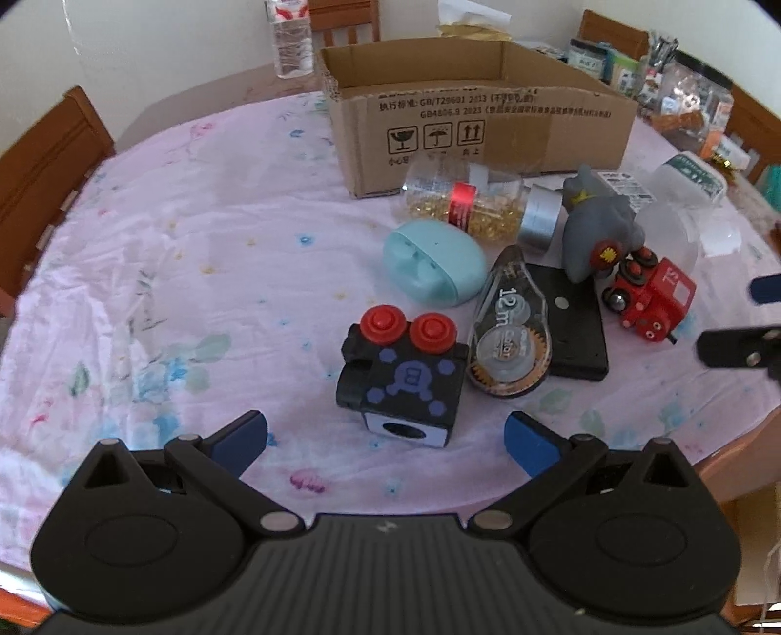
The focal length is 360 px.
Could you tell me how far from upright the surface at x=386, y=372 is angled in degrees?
88
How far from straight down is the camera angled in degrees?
37
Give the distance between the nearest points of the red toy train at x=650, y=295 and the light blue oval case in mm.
67
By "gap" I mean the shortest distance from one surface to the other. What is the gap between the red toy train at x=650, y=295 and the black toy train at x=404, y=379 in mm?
90
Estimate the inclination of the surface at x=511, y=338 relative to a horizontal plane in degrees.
10
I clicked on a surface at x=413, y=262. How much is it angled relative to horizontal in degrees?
24
